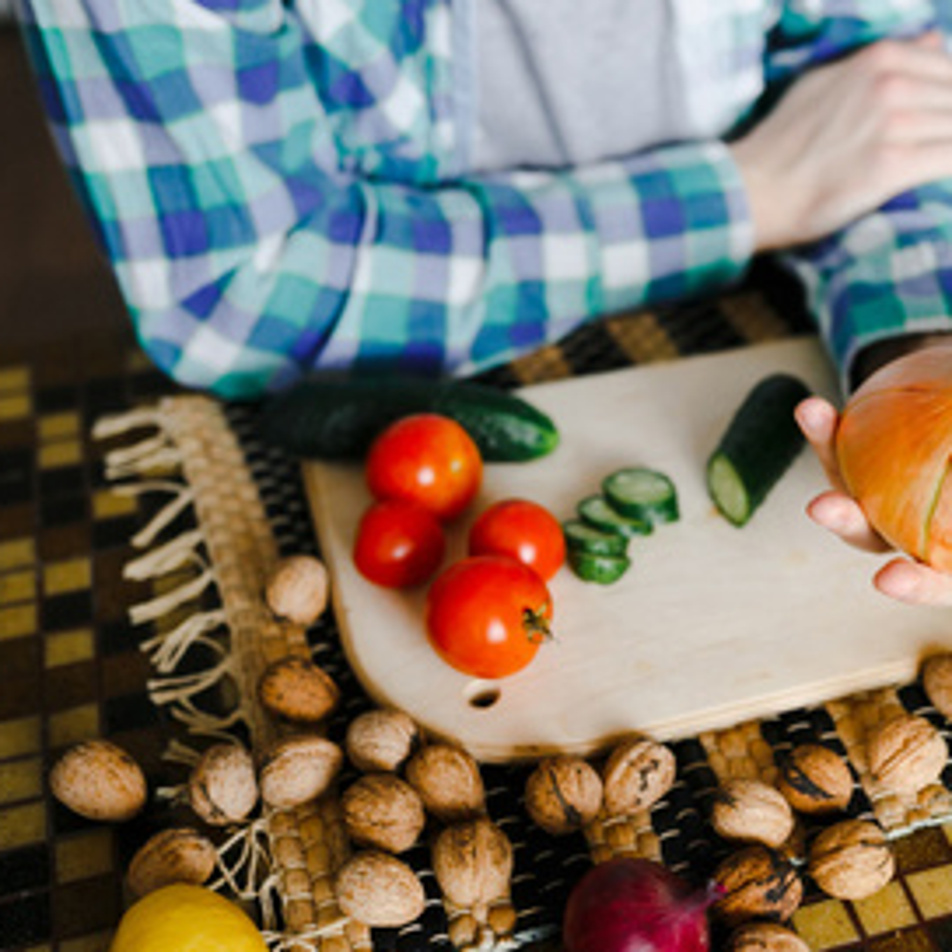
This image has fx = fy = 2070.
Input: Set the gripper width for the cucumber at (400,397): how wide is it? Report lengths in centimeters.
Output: Roughly 4.0 cm.
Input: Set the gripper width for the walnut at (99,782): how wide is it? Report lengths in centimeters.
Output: Roughly 3.1 cm.
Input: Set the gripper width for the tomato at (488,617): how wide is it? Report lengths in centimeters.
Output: Roughly 5.1 cm.
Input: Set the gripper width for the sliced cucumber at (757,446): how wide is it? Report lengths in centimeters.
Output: Roughly 3.3 cm.
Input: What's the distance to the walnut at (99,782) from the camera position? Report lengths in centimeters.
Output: Around 81.1 cm.
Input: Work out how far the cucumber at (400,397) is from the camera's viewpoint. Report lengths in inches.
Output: Roughly 37.6 in.
